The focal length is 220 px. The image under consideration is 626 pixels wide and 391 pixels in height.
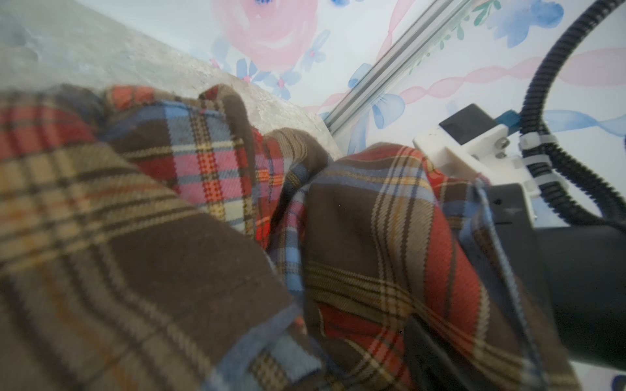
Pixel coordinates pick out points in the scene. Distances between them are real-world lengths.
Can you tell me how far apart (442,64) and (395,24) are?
10.2 centimetres

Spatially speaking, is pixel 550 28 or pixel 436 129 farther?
pixel 550 28

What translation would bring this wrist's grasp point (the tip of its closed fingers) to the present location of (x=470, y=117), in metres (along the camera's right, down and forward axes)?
(0.109, -0.103, 0.052)

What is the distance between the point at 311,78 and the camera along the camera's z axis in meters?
0.370

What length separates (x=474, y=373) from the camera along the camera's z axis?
0.060 meters

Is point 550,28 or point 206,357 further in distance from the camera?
point 550,28

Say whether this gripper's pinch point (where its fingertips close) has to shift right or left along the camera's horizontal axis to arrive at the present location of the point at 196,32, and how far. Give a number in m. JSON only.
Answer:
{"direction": "left", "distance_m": 0.122}

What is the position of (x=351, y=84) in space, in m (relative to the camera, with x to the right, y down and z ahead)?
(0.085, -0.213, 0.428)

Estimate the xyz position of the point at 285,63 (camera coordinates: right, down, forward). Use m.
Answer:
(-0.035, -0.190, 0.323)

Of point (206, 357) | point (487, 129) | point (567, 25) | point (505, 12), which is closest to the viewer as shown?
point (206, 357)

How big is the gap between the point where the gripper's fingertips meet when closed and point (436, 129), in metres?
0.149

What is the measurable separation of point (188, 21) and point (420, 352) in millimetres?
317

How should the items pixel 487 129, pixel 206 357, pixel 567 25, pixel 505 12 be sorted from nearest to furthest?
1. pixel 206 357
2. pixel 487 129
3. pixel 567 25
4. pixel 505 12

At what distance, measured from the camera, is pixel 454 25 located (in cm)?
35.8

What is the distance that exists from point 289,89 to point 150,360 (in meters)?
0.384

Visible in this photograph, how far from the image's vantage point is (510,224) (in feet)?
0.275

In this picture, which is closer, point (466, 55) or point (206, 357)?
point (206, 357)

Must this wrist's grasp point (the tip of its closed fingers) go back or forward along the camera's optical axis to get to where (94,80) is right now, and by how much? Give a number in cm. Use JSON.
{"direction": "forward", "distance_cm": 4.9}

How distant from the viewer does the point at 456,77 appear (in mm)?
361

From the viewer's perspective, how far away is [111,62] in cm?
15.8

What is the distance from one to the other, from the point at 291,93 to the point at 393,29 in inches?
7.70

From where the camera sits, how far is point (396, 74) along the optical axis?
16.02 inches

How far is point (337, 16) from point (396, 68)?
15.5 centimetres

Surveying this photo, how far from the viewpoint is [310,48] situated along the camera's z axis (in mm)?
322

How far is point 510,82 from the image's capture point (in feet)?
1.052

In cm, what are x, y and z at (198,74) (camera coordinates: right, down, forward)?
(-11.1, -12.0, 22.1)
